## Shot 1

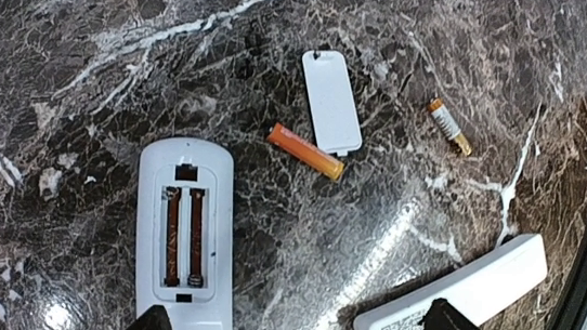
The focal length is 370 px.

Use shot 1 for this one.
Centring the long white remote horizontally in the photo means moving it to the right.
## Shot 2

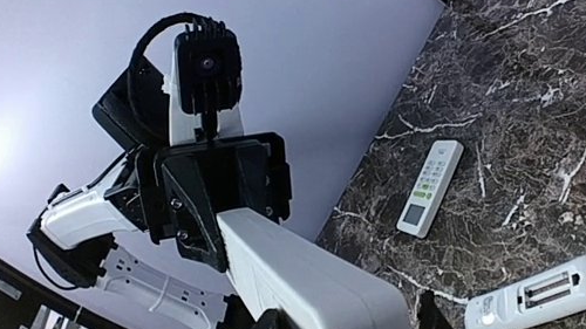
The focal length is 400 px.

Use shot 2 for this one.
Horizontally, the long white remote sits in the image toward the right.
